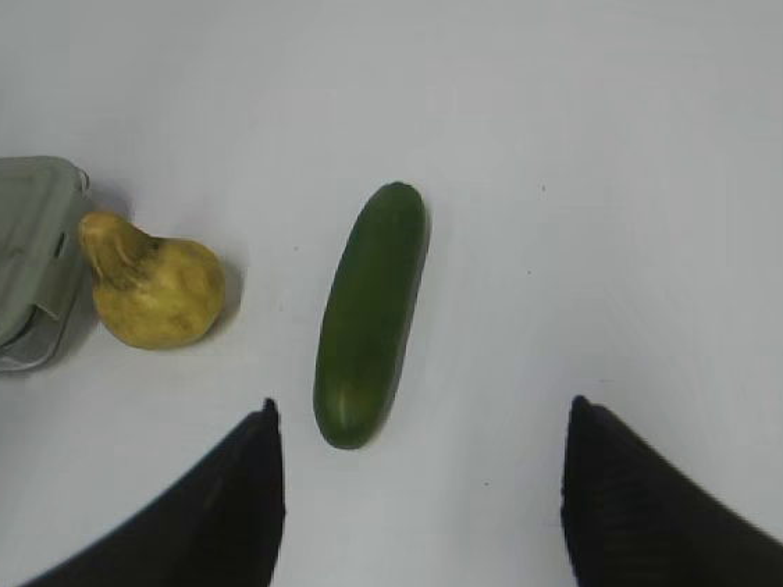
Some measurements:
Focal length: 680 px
Does going left move the gripper away from the cucumber at column 367, row 313?
Options: Yes | No
No
I need the cucumber at column 367, row 313 at the pear at column 157, row 295. Do I move it left or right in the picture?
Options: right | left
left
